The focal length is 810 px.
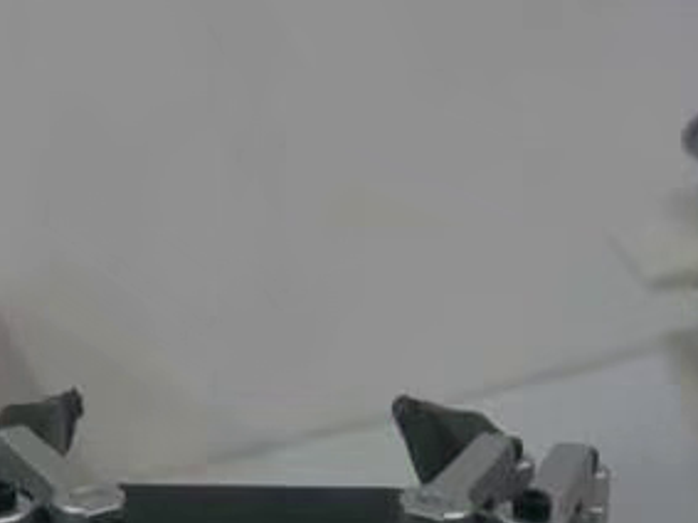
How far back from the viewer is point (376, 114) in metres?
0.64

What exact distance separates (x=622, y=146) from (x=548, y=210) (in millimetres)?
71

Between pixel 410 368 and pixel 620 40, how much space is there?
0.979 ft

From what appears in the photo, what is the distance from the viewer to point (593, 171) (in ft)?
2.14

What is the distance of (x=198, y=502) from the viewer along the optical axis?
0.17 m

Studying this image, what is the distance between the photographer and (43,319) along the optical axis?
68.5 cm

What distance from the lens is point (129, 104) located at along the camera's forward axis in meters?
0.64

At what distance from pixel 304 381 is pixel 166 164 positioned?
0.708ft

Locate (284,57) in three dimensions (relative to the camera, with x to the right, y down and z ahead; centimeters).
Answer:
(-5.2, -16.0, 63.1)

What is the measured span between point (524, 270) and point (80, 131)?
37.5 centimetres

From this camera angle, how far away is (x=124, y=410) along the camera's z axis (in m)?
0.71

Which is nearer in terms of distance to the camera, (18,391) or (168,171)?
(168,171)

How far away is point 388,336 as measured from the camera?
685 mm

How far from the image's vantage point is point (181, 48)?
62.9 cm

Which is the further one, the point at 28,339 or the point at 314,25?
the point at 28,339

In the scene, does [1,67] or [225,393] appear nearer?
[1,67]

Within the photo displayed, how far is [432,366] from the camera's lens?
27.19 inches

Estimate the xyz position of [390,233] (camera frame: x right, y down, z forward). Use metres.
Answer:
(0.030, -0.023, 0.664)

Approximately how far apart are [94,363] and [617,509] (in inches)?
16.59

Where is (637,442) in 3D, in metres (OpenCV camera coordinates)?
(0.182, 0.116, 0.569)

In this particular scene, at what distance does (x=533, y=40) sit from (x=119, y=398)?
0.45 meters
